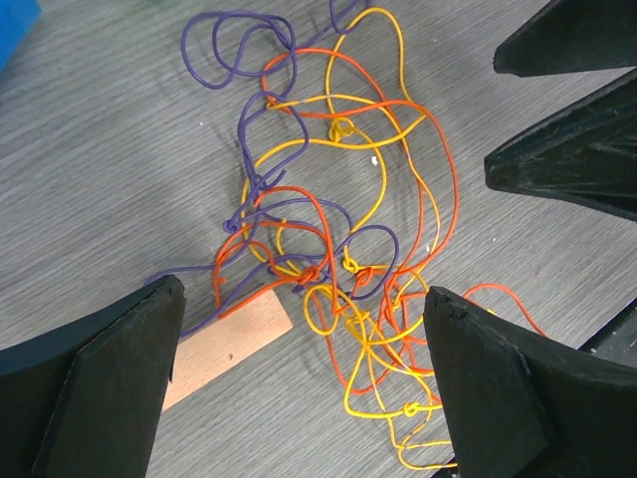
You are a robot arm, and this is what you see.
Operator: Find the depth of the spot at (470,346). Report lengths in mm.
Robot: 106 millimeters.
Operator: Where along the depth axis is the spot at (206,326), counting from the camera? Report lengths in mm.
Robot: 208 millimeters.
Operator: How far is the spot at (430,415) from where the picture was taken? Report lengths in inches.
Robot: 10.5 inches.
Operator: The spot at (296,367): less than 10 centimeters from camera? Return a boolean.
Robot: False
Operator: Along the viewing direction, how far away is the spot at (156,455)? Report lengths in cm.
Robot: 21.4 centimeters.
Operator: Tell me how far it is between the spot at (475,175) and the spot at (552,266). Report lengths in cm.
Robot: 8.9 centimeters.
